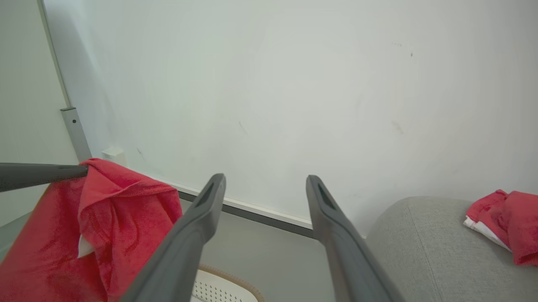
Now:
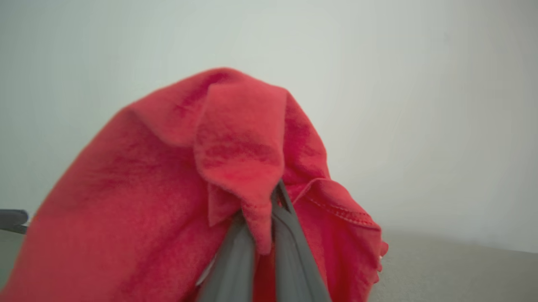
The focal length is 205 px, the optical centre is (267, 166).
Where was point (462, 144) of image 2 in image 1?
out of view
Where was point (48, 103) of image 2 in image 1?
[200, 85]
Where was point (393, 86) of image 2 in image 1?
out of view
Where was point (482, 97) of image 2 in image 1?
out of view
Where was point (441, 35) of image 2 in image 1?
out of view
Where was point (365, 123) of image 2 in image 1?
out of view
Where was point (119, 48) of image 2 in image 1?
[260, 20]
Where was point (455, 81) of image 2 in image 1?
out of view
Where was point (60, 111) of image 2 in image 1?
[209, 91]
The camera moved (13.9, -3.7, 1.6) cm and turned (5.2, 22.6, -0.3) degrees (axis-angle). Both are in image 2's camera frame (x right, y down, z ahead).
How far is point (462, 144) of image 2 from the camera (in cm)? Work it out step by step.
Same point in image 1: out of view, so can't triangulate
Estimated depth ≈ 51.7 cm
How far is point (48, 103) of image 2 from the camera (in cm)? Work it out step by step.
Same point in image 1: (200, 85)
Lens distortion: too large to triangulate
Estimated depth ≈ 51.0 cm
